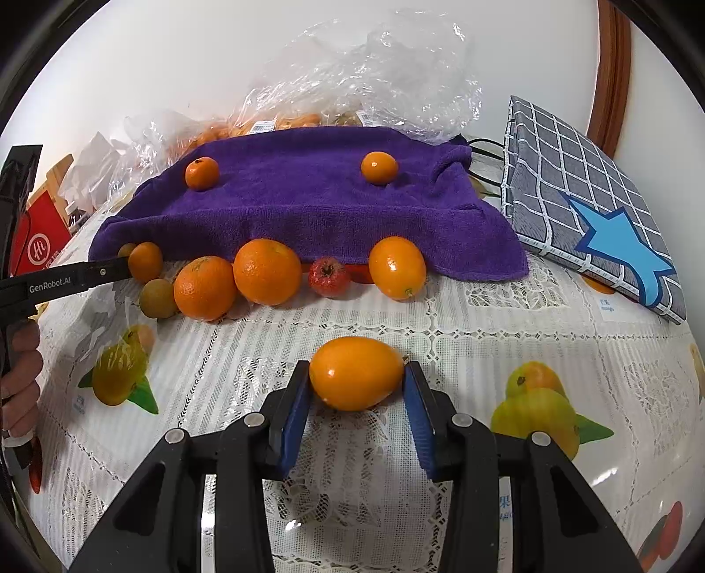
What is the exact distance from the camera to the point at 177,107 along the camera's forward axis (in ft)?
1.306

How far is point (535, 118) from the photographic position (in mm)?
258

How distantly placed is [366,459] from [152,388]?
0.123 metres

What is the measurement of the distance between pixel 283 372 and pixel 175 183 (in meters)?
0.287

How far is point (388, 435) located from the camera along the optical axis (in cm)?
10.6

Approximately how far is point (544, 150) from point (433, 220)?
0.822 feet

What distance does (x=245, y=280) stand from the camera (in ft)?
0.451

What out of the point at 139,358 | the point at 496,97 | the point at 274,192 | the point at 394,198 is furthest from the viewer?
the point at 496,97

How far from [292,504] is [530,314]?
0.164m

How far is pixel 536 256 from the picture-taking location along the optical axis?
18.0 cm

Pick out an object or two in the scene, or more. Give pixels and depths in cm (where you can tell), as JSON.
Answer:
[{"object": "oval orange fruit", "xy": [396, 266], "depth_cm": 14.3}, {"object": "small red fruit", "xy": [328, 277], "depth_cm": 14.7}, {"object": "fruit-print lace cloth", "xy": [484, 334]}, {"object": "grey checked cushion", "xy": [591, 198]}, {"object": "red box", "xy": [37, 240]}]

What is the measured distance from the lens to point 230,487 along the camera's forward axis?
0.157 feet

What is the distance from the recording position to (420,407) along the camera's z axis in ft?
0.280

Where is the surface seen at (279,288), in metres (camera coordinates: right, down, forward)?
(-0.041, -0.006, 0.141)

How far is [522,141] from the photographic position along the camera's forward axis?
9.05 inches

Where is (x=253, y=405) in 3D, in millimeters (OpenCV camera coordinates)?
(-49, 50, 115)

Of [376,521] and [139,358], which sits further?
[139,358]

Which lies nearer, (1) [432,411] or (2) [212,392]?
(1) [432,411]
